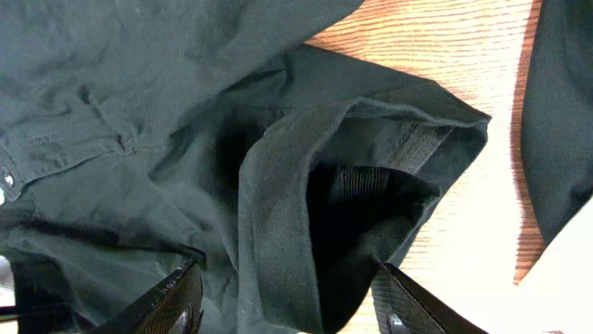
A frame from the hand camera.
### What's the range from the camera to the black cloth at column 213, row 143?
0.242 m

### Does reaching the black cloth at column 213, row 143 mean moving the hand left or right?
Left

